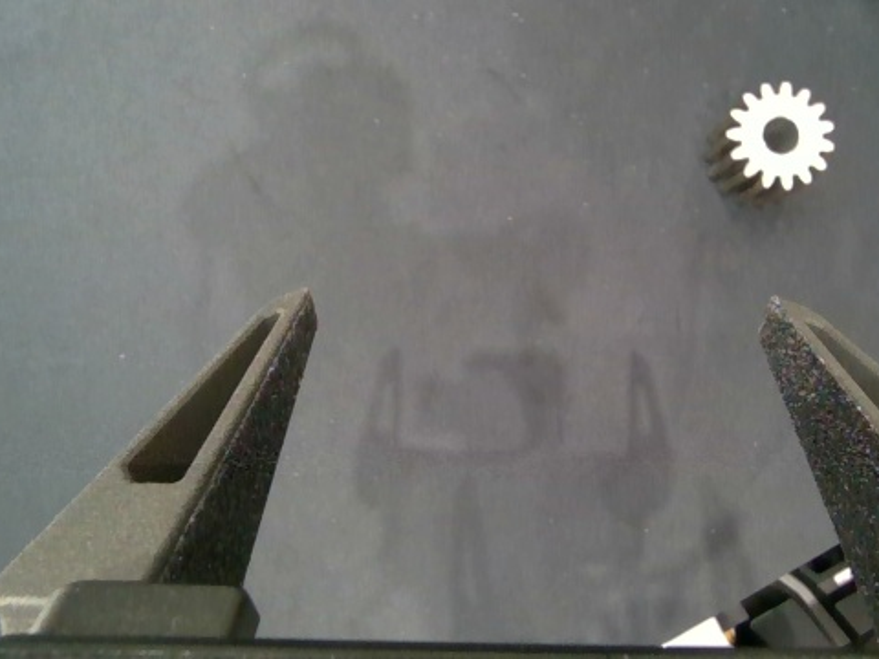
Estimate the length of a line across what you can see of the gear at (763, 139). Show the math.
Real span ~ 4.0 cm
Edges: (735, 110), (808, 184)
Apparent span = sqrt((808 - 735)**2 + (184 - 110)**2) = 104 px
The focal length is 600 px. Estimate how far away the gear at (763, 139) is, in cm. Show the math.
Distance = focal length * real span / apparent span = 600 * 4.0 / 104 = 23.1 cm
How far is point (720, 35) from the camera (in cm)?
25.6
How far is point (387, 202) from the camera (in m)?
0.25
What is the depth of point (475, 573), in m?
0.25
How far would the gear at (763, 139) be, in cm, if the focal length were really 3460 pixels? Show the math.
Distance = focal length * real span / apparent span = 3460 * 4.0 / 104 = 133.1 cm
